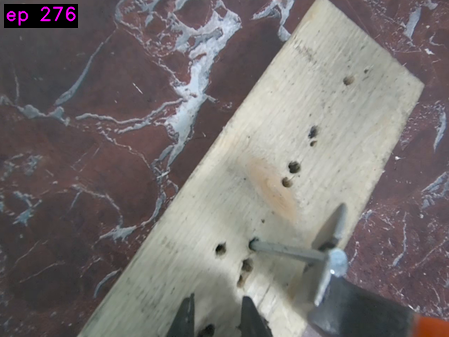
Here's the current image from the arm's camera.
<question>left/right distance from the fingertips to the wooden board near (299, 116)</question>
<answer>From here, 42 mm to the right.</answer>
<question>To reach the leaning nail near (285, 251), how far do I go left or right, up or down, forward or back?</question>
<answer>Looks like 28 mm to the right, 18 mm up and 10 mm forward.</answer>
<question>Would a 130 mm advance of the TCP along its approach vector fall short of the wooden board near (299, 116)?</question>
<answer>nope</answer>
